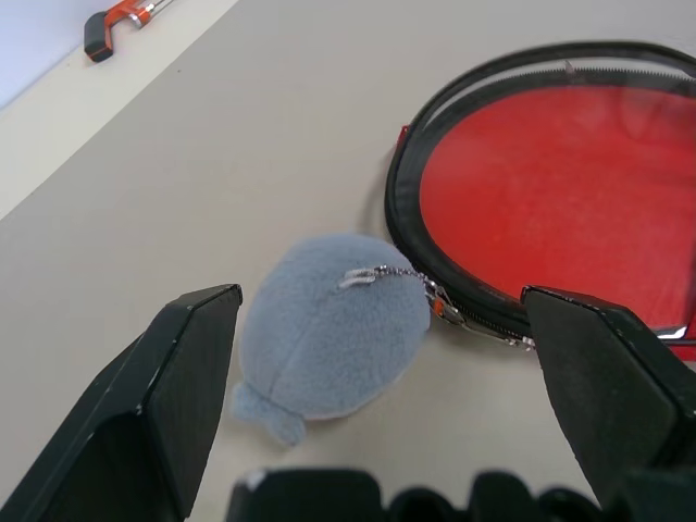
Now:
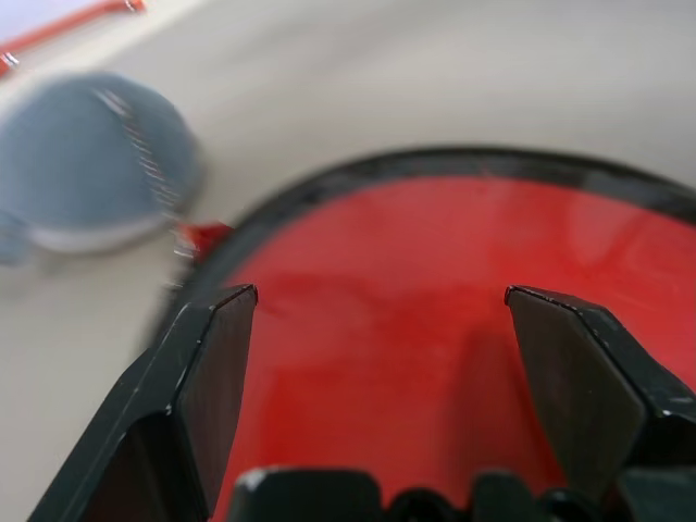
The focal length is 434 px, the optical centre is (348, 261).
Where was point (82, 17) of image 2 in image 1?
out of view
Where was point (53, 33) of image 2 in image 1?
out of view
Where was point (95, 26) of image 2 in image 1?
out of view
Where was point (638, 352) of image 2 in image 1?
on the gripper
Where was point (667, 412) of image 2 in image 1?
on the gripper
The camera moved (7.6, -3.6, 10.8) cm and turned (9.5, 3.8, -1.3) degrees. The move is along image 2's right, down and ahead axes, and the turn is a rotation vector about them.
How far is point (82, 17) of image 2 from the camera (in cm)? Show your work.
Match in image 1: out of view, so can't triangulate
Estimated depth ≈ 47.9 cm
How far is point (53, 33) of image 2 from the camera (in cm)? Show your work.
Match in image 1: out of view, so can't triangulate
Estimated depth ≈ 46.6 cm
